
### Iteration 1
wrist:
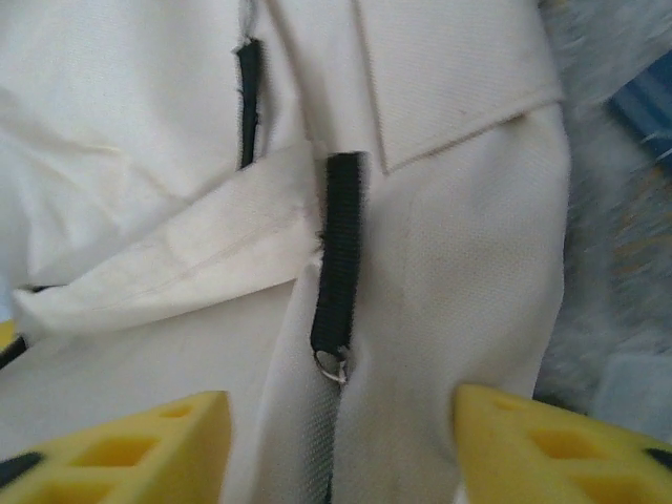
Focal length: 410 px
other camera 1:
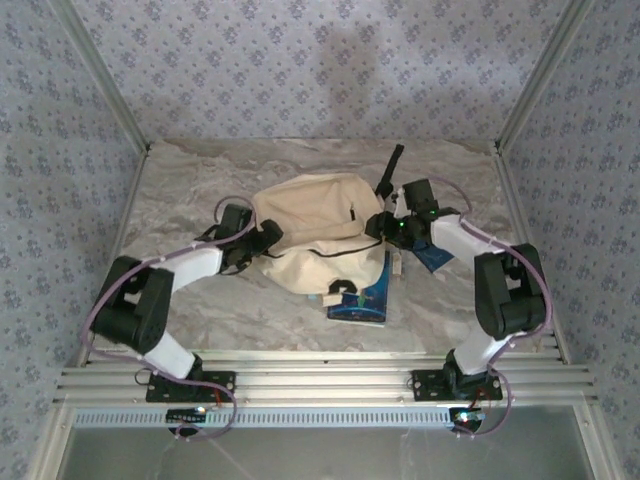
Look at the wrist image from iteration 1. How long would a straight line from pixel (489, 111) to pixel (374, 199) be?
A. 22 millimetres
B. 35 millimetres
B

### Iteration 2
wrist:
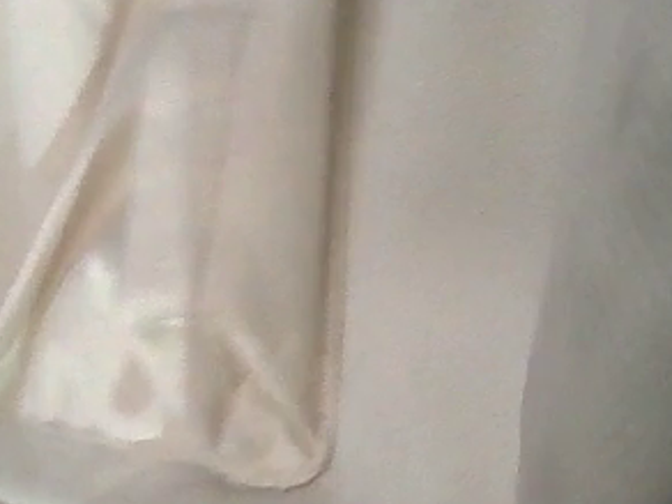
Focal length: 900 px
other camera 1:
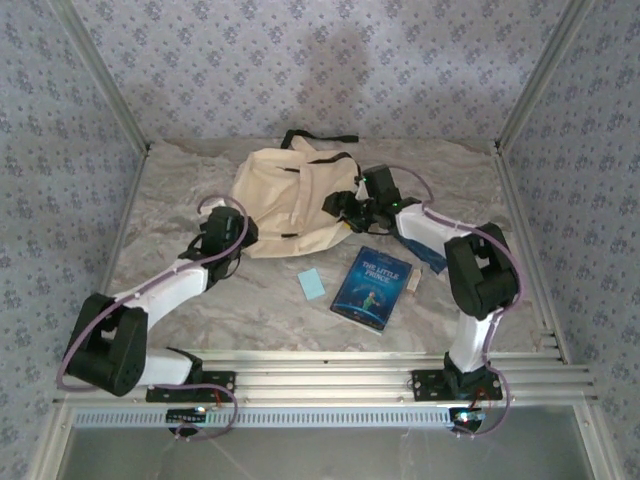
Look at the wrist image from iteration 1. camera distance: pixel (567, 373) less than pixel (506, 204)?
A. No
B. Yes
A
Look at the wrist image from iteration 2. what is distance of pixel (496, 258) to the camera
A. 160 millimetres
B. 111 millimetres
A

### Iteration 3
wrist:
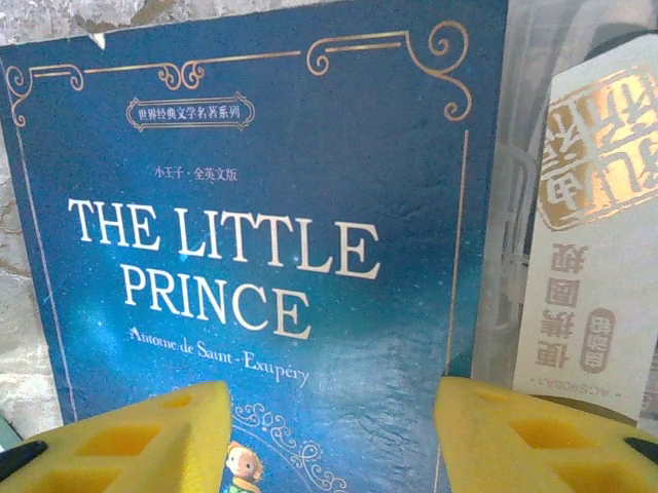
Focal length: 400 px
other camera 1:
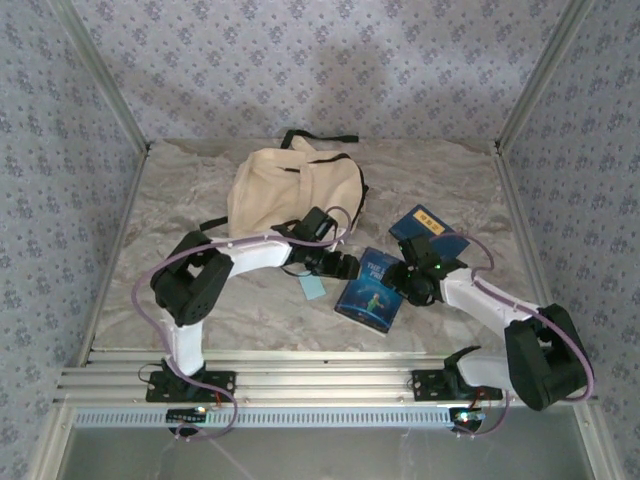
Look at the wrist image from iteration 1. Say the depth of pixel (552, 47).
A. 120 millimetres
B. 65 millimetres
A
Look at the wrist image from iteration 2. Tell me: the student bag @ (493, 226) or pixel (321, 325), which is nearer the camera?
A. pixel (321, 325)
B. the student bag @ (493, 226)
B
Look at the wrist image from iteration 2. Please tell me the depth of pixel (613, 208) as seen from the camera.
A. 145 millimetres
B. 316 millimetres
A
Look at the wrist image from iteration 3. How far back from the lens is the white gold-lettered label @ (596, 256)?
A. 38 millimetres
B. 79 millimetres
B
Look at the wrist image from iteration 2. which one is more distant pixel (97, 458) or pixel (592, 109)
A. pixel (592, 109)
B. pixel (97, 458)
B
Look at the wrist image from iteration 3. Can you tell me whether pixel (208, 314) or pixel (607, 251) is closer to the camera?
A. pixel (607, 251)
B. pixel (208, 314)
A
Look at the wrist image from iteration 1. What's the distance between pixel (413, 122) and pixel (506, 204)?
33 millimetres
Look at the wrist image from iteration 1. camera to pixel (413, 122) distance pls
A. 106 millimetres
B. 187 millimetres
A
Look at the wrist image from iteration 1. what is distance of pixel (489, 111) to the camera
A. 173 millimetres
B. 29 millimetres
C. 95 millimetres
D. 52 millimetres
C
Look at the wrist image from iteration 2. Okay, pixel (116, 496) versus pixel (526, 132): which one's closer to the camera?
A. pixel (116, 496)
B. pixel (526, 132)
B
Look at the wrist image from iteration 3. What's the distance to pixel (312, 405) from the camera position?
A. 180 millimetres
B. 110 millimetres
B
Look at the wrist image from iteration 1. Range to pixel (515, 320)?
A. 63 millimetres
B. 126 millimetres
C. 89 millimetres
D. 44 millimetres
C
